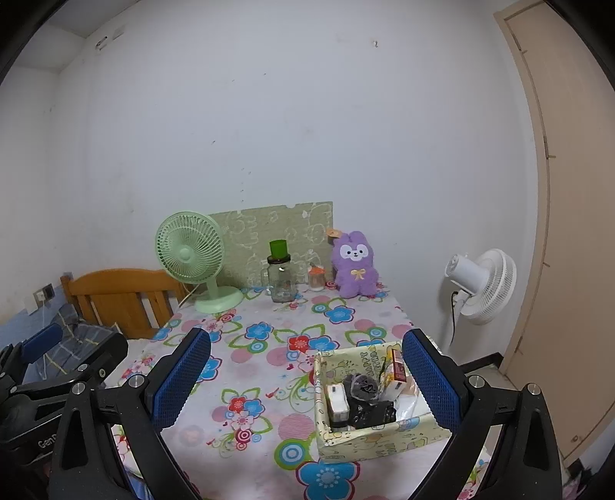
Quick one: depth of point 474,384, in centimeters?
6.0cm
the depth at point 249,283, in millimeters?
869mm
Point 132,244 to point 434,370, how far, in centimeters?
107.7cm
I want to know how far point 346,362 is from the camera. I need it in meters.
0.350m
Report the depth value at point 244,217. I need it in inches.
31.2in
